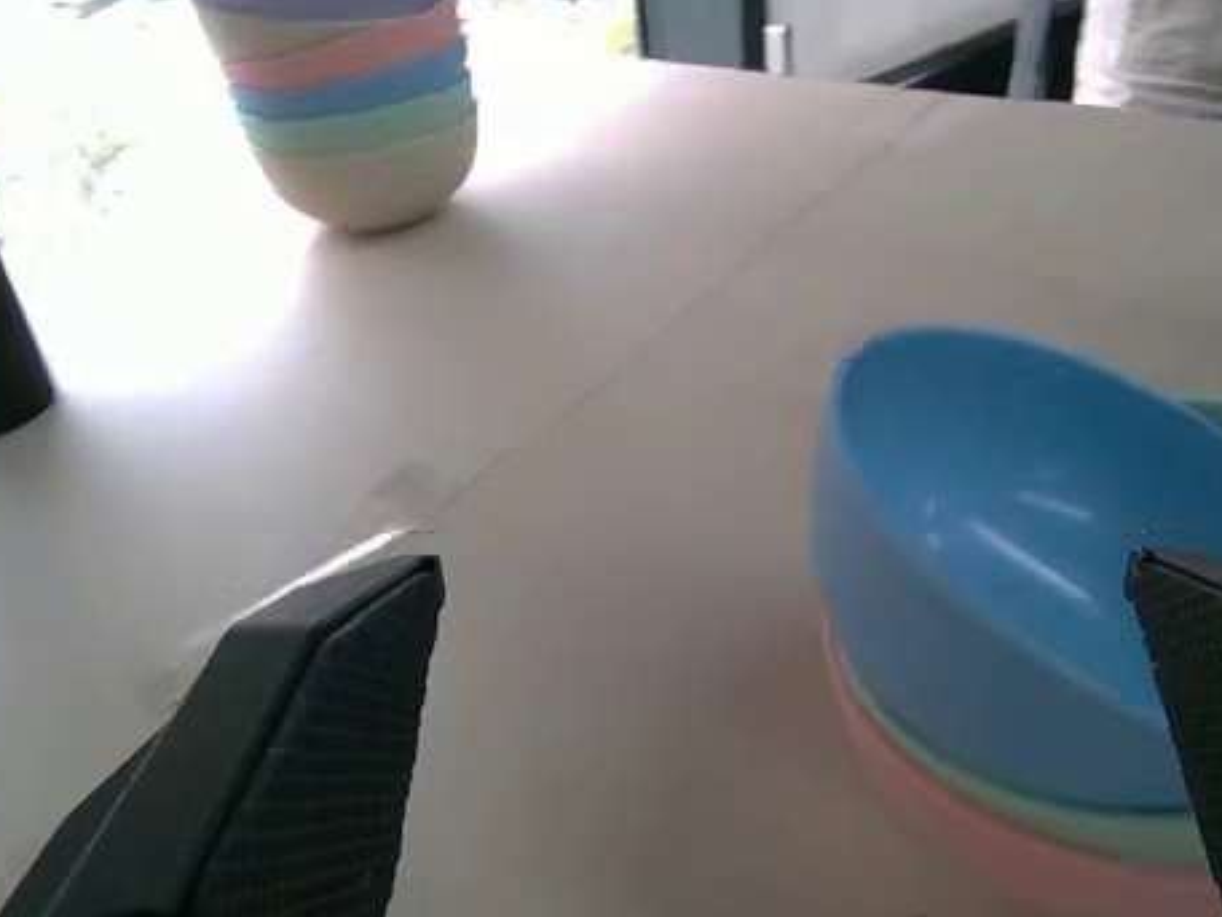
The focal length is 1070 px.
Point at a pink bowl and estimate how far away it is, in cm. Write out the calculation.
Position in the image: (403, 41)
Opposite edges: (242, 85), (458, 21)
Span in pixels = √((458 − 242)² + (85 − 21)²) = 225 px
Actual span ≈ 11.5 cm
Distance from the camera = focal length × actual span / span in pixels = 1070 × 11.5 / 225 = 54.7 cm
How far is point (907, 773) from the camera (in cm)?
23.3
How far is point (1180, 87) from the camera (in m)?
1.069
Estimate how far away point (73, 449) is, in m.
0.428
